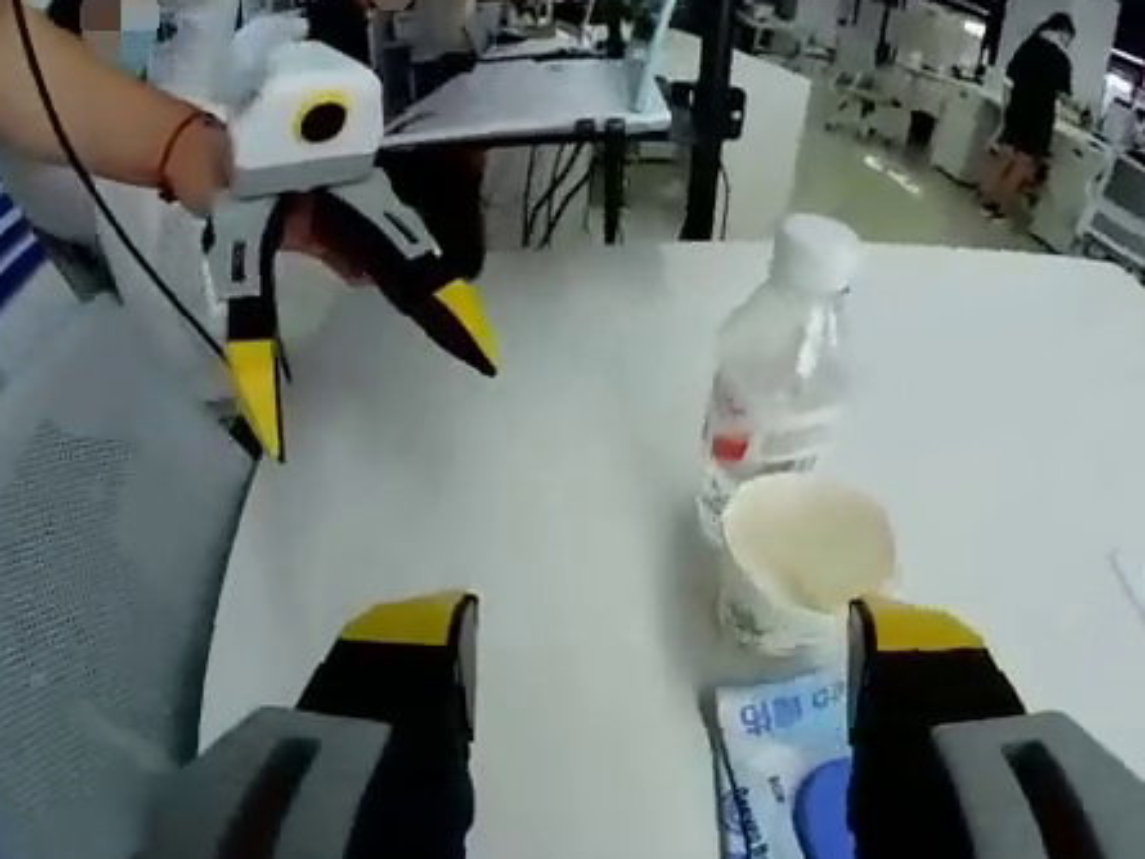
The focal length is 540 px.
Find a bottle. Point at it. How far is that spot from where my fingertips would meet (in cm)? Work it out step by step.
Where the fingertips would meet: pixel (701, 586), depth: about 12.8 cm
Bottle: pixel (780, 363), depth: about 20.4 cm
Ahead = object depth - fingertip depth = 20.4 - 12.8 = 7.6 cm
Right of the fingertips: about 3.6 cm
Down from the fingertips: about -5.6 cm
Straight-line distance = sqrt(ahead^2 + right^2 + down^2) = sqrt(7.6^2 + 3.6^2 + (-5.6)^2) = 10.1 cm
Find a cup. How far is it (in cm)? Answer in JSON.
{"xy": [804, 538], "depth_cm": 20.2}
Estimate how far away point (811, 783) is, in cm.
17.5
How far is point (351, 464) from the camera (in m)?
0.30
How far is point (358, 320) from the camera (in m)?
0.42
